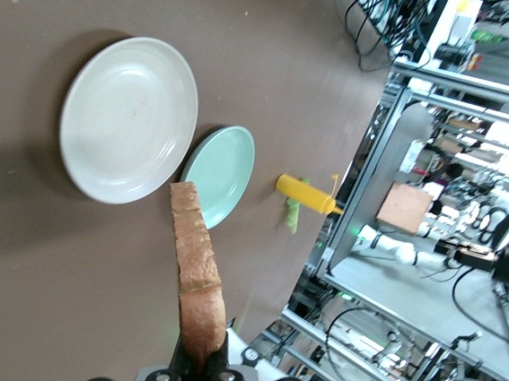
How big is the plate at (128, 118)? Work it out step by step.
Actual size: about 19.6 cm
Edge pixels: (128, 39), (128, 202)
Size in the image = 202 - 39 = 163 px
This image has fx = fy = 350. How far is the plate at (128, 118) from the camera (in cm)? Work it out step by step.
Depth = focal length * actual size / size in the image = 350 * 19.6 / 163 = 42.1 cm
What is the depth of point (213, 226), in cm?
67.7
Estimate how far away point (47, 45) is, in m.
0.32
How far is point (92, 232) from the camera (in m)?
0.47
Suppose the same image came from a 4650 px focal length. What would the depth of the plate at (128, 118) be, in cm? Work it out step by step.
Depth = focal length * actual size / size in the image = 4650 * 19.6 / 163 = 559.1 cm
